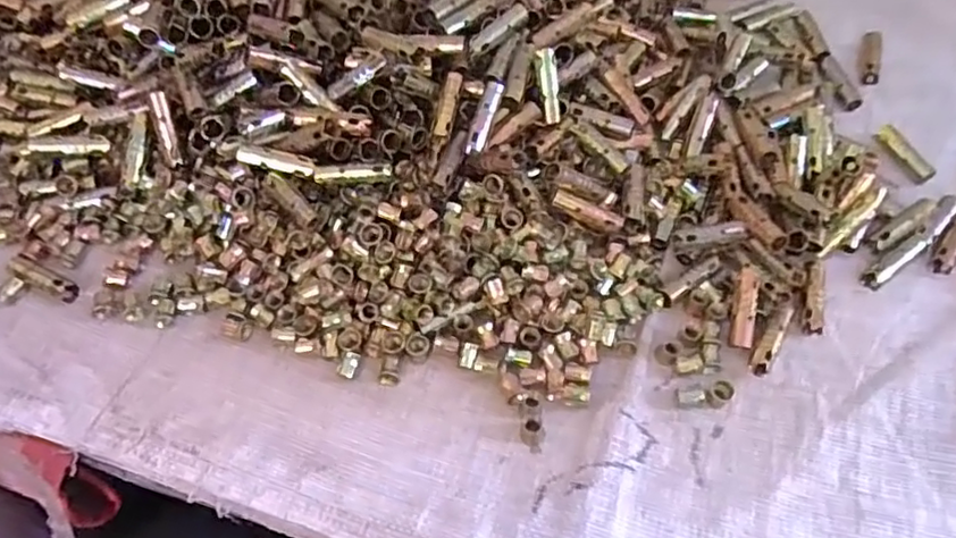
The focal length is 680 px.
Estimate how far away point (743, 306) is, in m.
0.34
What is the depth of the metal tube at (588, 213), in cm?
36.7
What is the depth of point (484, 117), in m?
0.36
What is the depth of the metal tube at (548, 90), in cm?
38.1
